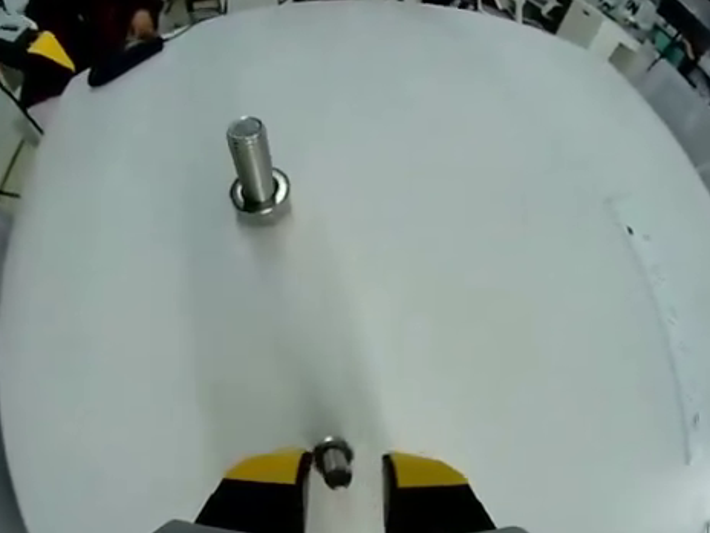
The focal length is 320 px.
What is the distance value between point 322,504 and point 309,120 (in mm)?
257

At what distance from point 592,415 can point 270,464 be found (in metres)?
0.21

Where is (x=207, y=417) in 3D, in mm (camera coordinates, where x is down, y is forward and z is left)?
(76, 141, 76)

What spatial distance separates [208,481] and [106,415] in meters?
0.07

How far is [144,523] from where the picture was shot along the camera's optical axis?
10.8cm

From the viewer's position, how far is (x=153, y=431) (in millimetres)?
133

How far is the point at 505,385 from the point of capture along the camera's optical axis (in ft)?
0.54

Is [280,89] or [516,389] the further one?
[280,89]

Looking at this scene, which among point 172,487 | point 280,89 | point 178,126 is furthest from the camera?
point 280,89

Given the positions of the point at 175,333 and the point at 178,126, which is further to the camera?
the point at 178,126

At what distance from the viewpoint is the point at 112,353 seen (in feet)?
0.48

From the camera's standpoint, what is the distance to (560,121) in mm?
295

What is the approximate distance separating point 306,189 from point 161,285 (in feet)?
0.36

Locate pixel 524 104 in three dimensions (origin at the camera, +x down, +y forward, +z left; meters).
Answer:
(-0.184, 0.293, -0.186)

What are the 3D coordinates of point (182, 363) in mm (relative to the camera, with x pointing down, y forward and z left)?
(50, 151, 92)

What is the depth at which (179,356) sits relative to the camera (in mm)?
153

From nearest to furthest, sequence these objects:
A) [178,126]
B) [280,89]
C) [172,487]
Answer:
[172,487] < [178,126] < [280,89]

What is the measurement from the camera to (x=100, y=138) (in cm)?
22.3

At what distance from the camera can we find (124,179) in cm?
20.1

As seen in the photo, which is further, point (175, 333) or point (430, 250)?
point (430, 250)

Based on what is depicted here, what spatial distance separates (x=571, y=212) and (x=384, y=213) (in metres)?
0.17

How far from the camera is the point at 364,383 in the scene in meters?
0.16

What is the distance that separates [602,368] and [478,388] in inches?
4.36
